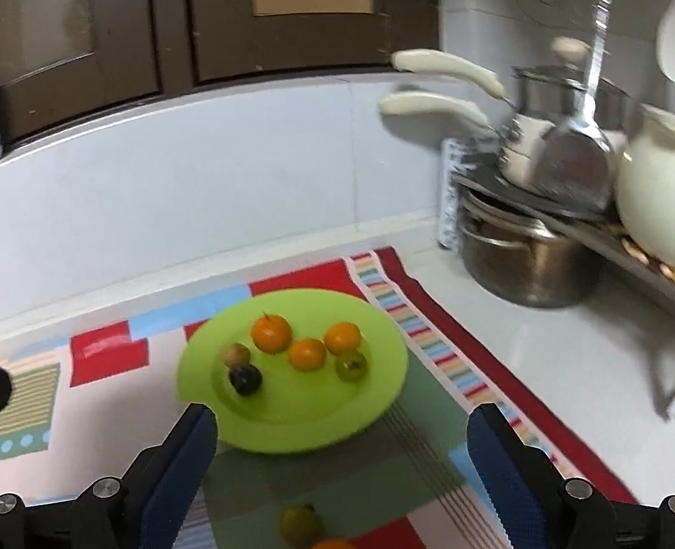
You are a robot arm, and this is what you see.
### Depth check: is point (388, 250) in front of point (541, 237) from the camera's point of view?
A. Yes
B. No
B

### Any idea how far point (309, 10) is from point (388, 250)?
A. 753mm
B. 514mm
C. 1105mm
D. 350mm
D

### what depth is point (309, 10) at
A. 750mm
B. 438mm
B

### Depth reading at point (122, 7)?
A. 337mm
B. 677mm
A

